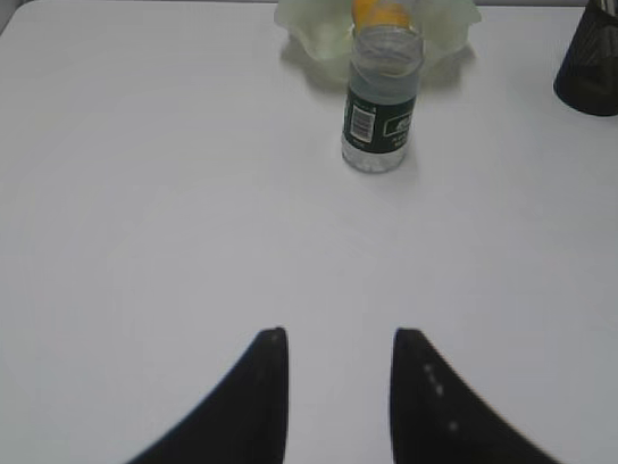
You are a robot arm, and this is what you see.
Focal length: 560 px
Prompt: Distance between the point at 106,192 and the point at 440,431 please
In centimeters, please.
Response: 43.1 centimeters

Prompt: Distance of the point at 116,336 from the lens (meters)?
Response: Around 0.379 meters.

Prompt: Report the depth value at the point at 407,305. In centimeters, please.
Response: I'd estimate 40.0 centimeters.

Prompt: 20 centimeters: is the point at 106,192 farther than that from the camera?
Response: yep

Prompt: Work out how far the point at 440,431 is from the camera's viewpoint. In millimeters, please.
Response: Roughly 79 millimeters from the viewpoint.

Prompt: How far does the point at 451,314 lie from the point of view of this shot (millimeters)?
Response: It's roughly 396 millimeters from the lens.

